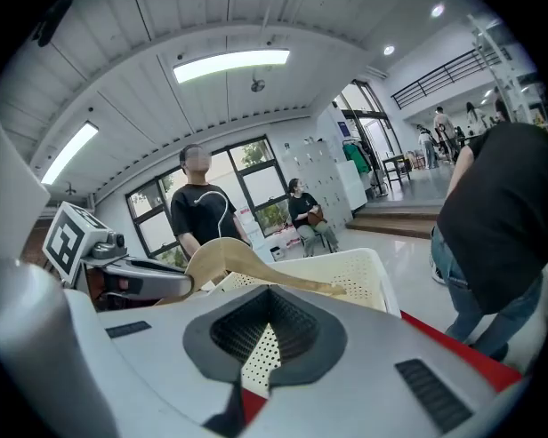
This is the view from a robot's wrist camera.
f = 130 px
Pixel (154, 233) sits 236.7 cm from the camera.
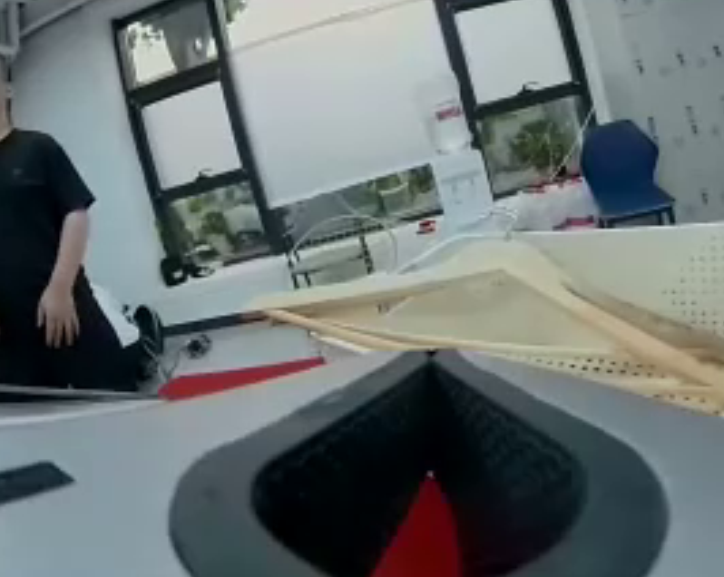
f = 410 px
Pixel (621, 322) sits 34.0 cm from the camera.
